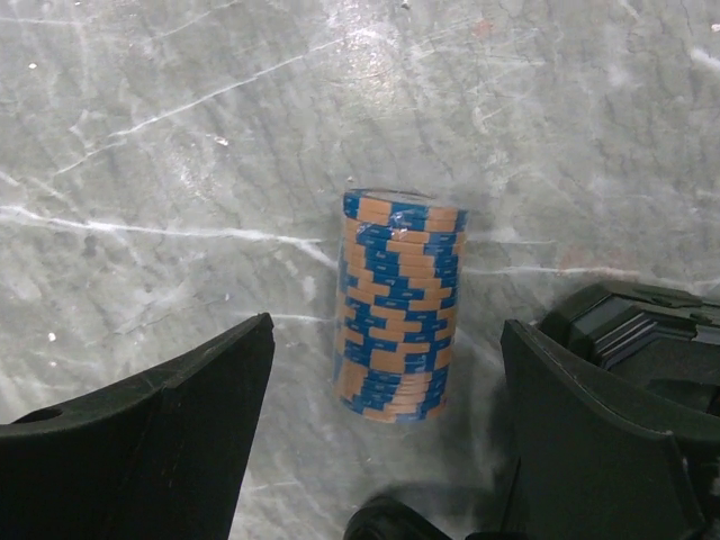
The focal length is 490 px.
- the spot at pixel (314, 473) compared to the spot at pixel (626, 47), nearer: the spot at pixel (626, 47)
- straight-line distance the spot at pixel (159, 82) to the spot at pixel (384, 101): 3.0 inches
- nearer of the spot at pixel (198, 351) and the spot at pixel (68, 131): the spot at pixel (198, 351)
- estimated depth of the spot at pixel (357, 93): 6.5 inches
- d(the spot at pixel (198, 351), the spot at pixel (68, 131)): 4.2 inches
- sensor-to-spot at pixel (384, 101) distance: 6.5 inches
